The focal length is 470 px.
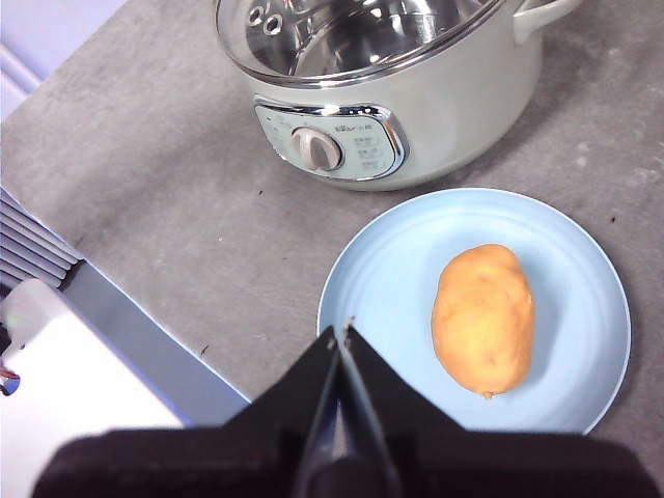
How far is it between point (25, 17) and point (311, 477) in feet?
4.958

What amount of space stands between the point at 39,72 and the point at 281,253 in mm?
1251

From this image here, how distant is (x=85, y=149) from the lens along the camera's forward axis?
1.922 feet

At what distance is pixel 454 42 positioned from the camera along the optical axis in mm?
283

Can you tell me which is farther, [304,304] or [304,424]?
[304,304]

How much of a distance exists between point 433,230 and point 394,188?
0.155 feet

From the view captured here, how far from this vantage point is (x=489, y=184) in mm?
382

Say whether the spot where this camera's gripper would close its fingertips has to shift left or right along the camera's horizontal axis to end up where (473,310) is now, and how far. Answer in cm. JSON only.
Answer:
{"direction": "right", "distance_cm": 7.8}

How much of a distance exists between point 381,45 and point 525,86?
167 mm

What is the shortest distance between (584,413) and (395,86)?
226 millimetres

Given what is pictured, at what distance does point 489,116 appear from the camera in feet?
1.121

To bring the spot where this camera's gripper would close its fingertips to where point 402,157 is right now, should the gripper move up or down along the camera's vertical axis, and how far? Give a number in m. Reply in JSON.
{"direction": "up", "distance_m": 0.091}

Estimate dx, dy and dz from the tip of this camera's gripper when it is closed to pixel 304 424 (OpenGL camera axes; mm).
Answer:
(-6, -4, 54)

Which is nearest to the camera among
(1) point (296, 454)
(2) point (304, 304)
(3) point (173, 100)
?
(1) point (296, 454)

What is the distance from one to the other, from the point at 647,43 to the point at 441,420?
0.446 m

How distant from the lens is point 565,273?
1.049 feet

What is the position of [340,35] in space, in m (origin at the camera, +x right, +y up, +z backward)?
(0.000, 0.205, -0.455)

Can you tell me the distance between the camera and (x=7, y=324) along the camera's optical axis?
1.592 feet

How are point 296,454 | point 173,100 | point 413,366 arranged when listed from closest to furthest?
point 296,454, point 413,366, point 173,100

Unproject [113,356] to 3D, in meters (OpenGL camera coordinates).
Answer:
(-0.206, -0.099, -0.426)

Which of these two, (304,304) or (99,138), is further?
(99,138)

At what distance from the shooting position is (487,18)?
0.284 m

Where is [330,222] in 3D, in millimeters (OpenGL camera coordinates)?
(-9, 22, -415)

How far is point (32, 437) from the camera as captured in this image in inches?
16.02

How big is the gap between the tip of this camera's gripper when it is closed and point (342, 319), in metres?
0.223

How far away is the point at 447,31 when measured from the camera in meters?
0.283
